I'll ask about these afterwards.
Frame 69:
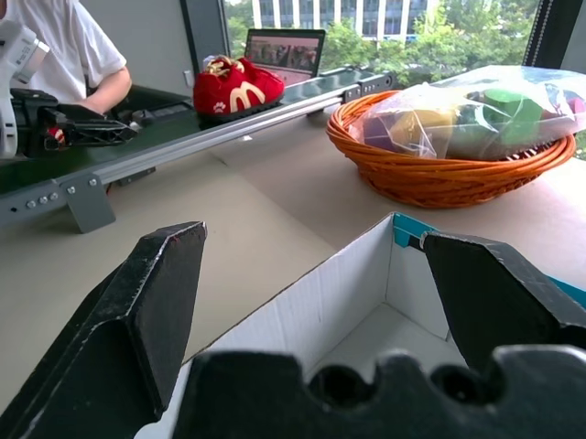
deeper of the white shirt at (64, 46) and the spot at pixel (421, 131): white shirt at (64, 46)
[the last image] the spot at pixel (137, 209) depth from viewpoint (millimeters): 455
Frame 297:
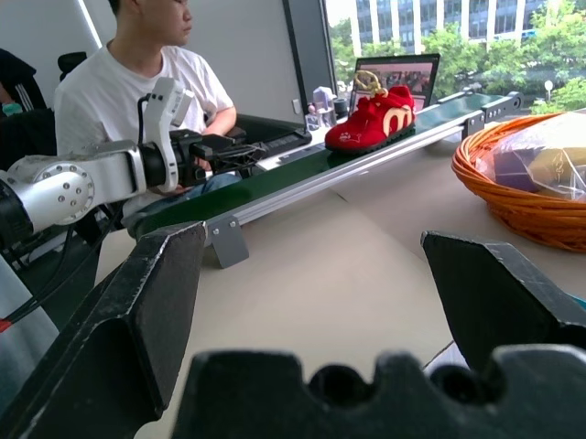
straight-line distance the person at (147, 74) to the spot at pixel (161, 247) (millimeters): 979
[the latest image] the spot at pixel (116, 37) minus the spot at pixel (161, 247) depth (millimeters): 813
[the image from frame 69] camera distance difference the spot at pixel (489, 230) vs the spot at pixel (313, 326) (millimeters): 106
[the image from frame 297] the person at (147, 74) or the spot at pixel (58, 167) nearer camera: spot at pixel (58, 167)
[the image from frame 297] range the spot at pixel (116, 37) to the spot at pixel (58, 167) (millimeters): 728
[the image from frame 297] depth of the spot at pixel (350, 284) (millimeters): 391
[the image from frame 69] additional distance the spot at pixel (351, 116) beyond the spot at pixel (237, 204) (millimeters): 86
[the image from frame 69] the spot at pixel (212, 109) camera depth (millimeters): 527
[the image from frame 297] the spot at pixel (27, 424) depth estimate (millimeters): 49
